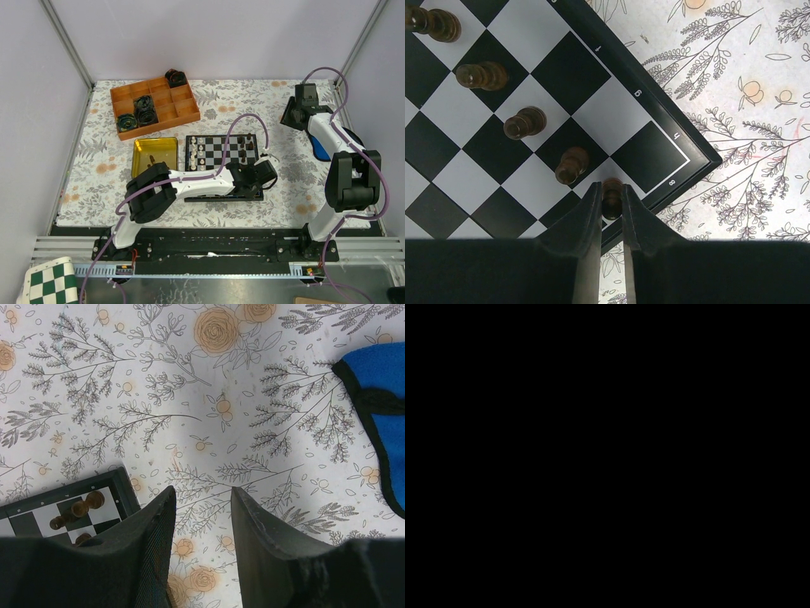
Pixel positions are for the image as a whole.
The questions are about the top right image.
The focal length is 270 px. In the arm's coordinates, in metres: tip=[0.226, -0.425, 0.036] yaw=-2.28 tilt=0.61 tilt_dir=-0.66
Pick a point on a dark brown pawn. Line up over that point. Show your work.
Dark brown pawn: at (612, 193)
Where the gripper would land: (613, 189)
Gap right in the picture ≈ 0.000 m
Gap up in the picture ≈ 0.001 m
Picture right, in the arm's axes = (cos(yaw), sin(yaw)) = (cos(-2.28), sin(-2.28)) = (-0.651, -0.759)
Picture up, in the arm's axes = (-sin(yaw), cos(yaw)) = (0.759, -0.651)
Move = gap right · picture right + gap up · picture up = 0.000 · (-0.651, -0.759) + 0.001 · (0.759, -0.651) = (0.001, -0.001) m
Goal = tip + move = (0.226, -0.425) + (0.001, -0.001) = (0.227, -0.426) m
Distance to move = √(0.001² + (-0.001)²) = 0.001 m
Lined up to begin with (within 0.02 m)? 0.001 < 0.02, so yes
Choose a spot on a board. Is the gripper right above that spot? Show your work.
Board: at (645, 108)
Where the gripper would land: (613, 189)
Gap right in the picture ≈ 0.017 m
Gap up in the picture ≈ 0.043 m
Picture right, in the arm's axes = (cos(yaw), sin(yaw)) = (cos(-2.28), sin(-2.28)) = (-0.651, -0.759)
Picture up, in the arm's axes = (-sin(yaw), cos(yaw)) = (0.759, -0.651)
Move = gap right · picture right + gap up · picture up = 0.017 · (-0.651, -0.759) + 0.043 · (0.759, -0.651) = (0.022, -0.041) m
Goal = tip + move = (0.226, -0.425) + (0.022, -0.041) = (0.248, -0.466) m
Distance to move = √(0.022² + (-0.041)²) = 0.047 m
Lined up (within 0.02 m)? 0.047 ≥ 0.02, so no
